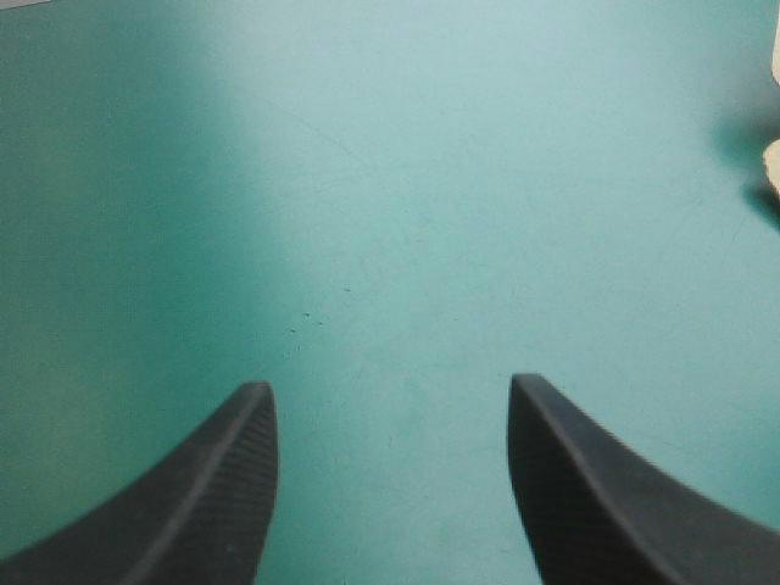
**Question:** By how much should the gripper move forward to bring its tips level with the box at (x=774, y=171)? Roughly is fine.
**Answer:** 26 cm

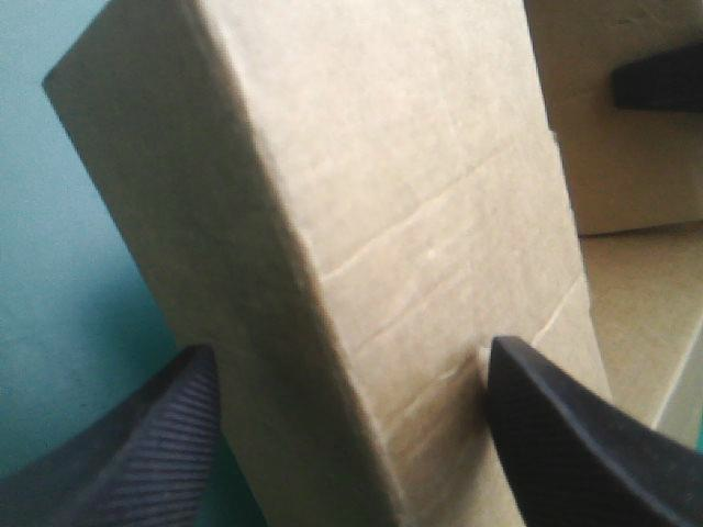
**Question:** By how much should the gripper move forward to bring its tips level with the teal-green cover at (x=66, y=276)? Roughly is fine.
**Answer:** 17 cm

